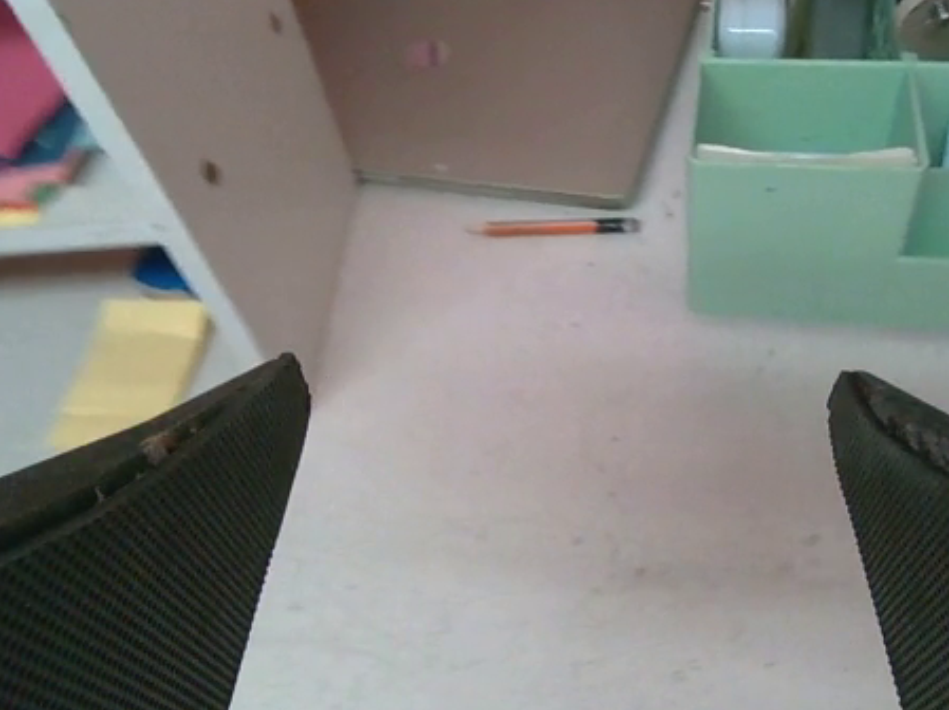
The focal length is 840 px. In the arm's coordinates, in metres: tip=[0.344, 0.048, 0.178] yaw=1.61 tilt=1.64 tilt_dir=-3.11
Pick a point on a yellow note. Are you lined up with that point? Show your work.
Yellow note: at (149, 341)
Going straight down, the gripper lands at: (627, 697)
Error right in the picture ~ -0.215 m
Error up in the picture ~ 0.155 m
Picture right, in the arm's axes = (cos(yaw), sin(yaw)) = (cos(1.61), sin(1.61)) = (-0.039, 0.999)
Picture up, in the arm's axes = (-sin(yaw), cos(yaw)) = (-0.999, -0.039)
Move = error right * picture right + error up * picture up = -0.215 * (-0.039, 0.999) + 0.155 * (-0.999, -0.039) = (-0.146, -0.221) m
Goal = tip + move = (0.344, 0.048) + (-0.146, -0.221) = (0.198, -0.173) m
Length of the move = sqrt((-0.146)**2 + (-0.221)**2) = 0.265 m
Lined up (within 0.02 m)? 0.265 >= 0.02, so no
